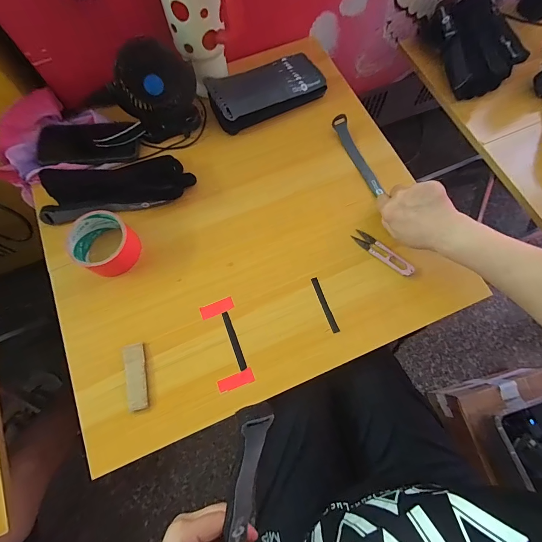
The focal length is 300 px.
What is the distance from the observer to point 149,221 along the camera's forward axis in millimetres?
481

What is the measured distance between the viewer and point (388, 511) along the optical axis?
1.002ft

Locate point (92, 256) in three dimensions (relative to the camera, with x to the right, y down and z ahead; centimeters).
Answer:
(-27.6, -2.2, 46.7)

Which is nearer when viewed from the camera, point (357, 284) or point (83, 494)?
point (357, 284)

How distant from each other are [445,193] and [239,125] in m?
0.349

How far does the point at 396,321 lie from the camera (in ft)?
1.426

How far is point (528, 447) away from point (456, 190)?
0.894 metres

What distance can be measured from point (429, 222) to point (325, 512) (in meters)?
0.378

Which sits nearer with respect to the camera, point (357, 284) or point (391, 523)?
point (391, 523)

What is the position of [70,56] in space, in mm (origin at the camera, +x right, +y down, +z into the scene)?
(-344, -368, 517)

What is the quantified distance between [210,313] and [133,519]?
2.603 ft

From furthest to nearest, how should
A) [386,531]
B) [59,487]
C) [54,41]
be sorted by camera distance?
[59,487] > [54,41] > [386,531]

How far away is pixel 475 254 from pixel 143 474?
993 millimetres

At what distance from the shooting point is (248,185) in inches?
20.55

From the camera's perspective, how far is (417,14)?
657 mm

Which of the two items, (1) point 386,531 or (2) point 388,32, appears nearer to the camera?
(1) point 386,531

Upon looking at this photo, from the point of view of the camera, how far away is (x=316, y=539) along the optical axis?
1.058 feet

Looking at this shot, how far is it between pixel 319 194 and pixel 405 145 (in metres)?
0.930

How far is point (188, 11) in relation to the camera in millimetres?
427

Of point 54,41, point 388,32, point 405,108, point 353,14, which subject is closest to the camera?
point 54,41

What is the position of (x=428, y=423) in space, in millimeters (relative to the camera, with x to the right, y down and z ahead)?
(224, 217, 430)

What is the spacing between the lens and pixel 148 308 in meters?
0.446

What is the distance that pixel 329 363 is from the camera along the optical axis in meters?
0.419
